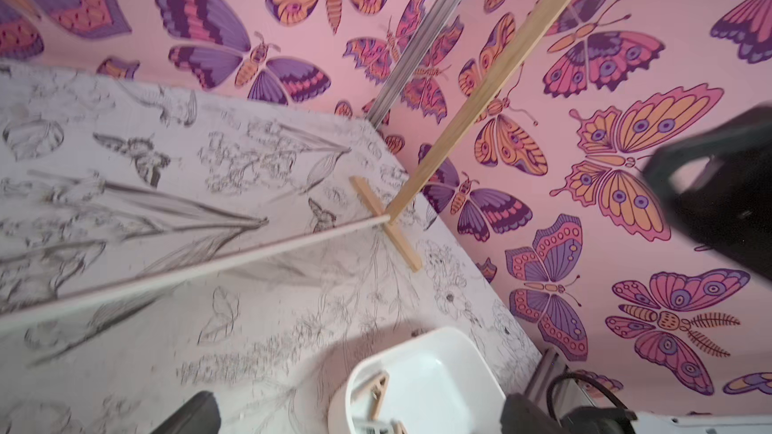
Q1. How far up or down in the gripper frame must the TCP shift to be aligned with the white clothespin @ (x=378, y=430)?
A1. Move 9.8 in down.

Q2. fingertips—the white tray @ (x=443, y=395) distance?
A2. Approximately 15.5 in.

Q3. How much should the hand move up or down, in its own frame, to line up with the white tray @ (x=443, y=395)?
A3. Go 11.7 in down.

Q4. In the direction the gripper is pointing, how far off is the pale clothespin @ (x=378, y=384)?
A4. Looks like 7.7 in.

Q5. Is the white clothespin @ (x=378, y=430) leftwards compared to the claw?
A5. No

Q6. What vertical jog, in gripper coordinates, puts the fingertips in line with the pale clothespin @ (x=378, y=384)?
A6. Move the gripper 9.0 in down.

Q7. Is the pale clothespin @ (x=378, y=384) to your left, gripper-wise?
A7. No

